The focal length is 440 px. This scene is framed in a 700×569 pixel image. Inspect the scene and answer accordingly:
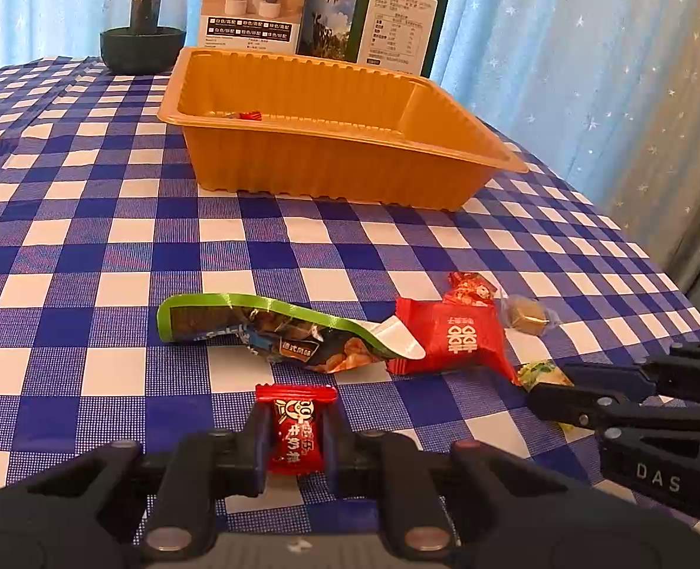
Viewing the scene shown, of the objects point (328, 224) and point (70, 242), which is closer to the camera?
point (70, 242)

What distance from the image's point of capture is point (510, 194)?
43.5cm

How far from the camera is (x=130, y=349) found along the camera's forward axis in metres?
0.177

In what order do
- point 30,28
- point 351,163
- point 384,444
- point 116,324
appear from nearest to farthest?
point 384,444, point 116,324, point 351,163, point 30,28

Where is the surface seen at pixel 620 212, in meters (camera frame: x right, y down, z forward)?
(0.794, -0.216, 1.101)

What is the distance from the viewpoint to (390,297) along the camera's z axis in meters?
0.253

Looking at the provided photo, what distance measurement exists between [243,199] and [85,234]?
0.112 m

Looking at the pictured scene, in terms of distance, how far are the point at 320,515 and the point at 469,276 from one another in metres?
0.167

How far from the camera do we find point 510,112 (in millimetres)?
885

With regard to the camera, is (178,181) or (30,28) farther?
(30,28)

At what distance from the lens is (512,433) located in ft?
0.642

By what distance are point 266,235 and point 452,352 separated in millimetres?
136

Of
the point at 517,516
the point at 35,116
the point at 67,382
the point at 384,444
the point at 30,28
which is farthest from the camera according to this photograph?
the point at 30,28

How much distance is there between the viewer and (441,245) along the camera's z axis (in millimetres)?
314

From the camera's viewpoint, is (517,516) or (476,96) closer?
(517,516)

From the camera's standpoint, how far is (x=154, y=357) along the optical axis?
0.585ft

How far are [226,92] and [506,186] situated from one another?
30.8 centimetres

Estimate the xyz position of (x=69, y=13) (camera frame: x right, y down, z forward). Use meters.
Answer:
(-0.548, -0.574, 0.637)

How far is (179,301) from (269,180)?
0.161 metres

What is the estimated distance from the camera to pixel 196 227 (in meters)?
0.258

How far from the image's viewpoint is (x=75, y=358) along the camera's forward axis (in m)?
0.164

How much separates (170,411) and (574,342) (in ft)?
0.812

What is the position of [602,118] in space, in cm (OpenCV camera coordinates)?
(61.7, -40.0, 88.2)
